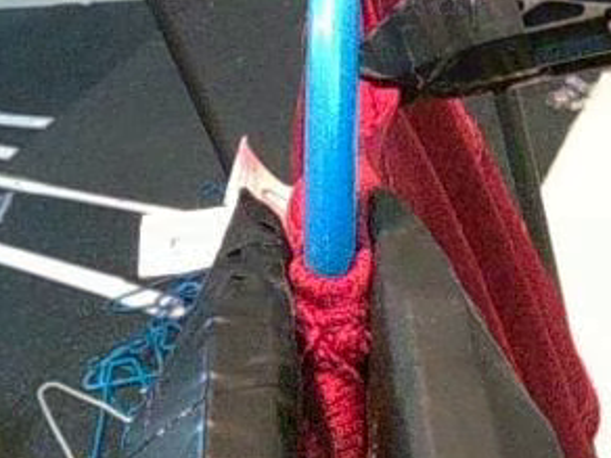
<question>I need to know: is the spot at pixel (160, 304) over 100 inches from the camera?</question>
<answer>No.</answer>
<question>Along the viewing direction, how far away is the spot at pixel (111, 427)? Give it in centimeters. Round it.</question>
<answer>114</answer>
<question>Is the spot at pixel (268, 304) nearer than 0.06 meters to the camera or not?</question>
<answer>No.</answer>
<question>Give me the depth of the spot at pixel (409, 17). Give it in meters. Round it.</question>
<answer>0.22</answer>
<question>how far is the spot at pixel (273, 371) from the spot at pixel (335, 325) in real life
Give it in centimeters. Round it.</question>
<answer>1</answer>
